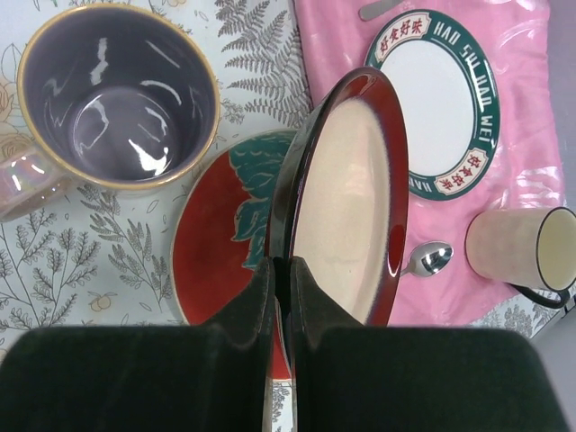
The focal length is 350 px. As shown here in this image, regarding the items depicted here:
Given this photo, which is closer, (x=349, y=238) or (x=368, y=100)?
(x=368, y=100)

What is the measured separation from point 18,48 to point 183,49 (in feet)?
0.484

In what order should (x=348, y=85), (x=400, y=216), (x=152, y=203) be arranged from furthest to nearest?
(x=400, y=216), (x=152, y=203), (x=348, y=85)

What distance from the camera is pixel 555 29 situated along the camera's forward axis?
459mm

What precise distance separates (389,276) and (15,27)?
1.078ft

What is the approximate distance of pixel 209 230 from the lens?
0.275 metres

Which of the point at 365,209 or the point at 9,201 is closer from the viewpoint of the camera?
the point at 9,201

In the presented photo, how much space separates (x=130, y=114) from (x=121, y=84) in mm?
22

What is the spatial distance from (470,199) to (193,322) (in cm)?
33.5

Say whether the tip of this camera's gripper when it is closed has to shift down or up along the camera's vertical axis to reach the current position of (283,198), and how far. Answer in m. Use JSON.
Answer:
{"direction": "up", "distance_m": 0.028}

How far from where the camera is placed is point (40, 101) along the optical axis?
0.499ft

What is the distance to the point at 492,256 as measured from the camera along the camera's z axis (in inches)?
15.30

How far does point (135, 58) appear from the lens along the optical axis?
19.8 centimetres

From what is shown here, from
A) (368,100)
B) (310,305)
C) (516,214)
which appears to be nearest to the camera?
(310,305)

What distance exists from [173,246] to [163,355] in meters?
0.237

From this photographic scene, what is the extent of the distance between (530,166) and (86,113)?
1.636ft

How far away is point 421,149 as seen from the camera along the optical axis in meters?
0.382

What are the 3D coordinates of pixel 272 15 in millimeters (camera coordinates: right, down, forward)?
(-15, -184, 317)

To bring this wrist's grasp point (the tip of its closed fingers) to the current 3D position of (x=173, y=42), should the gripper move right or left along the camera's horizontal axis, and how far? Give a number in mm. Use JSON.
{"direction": "left", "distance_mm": 57}

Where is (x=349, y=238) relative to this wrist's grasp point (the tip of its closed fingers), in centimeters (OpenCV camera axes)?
(4.5, -0.6, 10.3)

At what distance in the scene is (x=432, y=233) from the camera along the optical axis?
0.390m

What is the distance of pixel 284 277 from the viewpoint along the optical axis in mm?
128

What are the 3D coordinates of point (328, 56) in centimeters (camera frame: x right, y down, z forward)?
(3.7, -15.1, 32.6)

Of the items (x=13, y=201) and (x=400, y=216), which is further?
(x=400, y=216)

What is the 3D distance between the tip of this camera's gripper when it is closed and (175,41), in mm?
124

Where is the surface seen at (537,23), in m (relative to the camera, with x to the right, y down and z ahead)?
(0.307, -0.241, 0.430)

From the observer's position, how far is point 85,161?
0.248m
